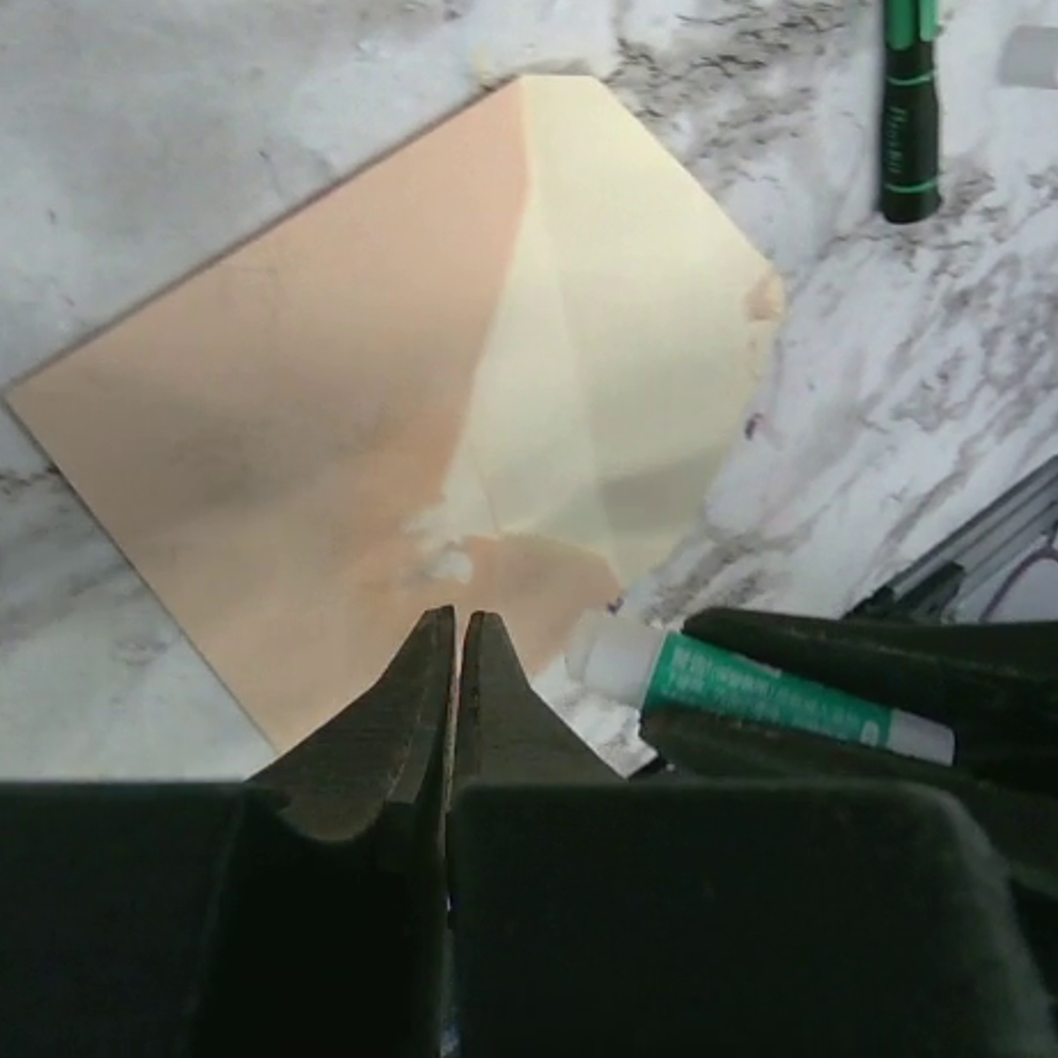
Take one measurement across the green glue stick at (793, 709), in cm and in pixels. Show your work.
True size ≈ 7.9 cm
Edge pixels: (568, 645), (954, 756)
Size in the image = √((954 - 568)² + (756 - 645)²) = 402 px
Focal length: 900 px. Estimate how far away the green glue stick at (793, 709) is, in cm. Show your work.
Depth = focal length · true size / size in the image = 900 · 7.9 / 402 = 17.7 cm
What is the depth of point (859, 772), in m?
0.164
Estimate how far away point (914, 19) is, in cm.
25.6
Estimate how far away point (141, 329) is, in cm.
14.6
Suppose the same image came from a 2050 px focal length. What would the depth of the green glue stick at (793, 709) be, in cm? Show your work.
Depth = focal length · true size / size in the image = 2050 · 7.9 / 402 = 40.3 cm
